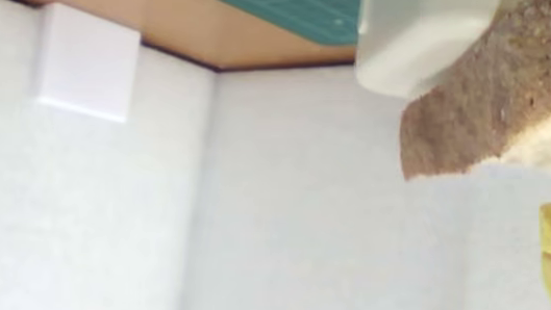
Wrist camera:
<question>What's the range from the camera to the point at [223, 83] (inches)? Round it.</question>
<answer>24 inches</answer>
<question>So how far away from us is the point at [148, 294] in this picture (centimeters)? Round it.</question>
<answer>56 centimeters</answer>
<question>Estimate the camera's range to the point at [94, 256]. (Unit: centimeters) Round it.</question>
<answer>52 centimeters</answer>
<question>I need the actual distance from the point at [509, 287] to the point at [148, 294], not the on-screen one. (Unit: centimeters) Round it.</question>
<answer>24 centimeters</answer>
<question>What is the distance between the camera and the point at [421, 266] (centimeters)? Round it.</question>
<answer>49 centimeters</answer>
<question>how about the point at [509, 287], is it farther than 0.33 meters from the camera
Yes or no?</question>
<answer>Yes</answer>
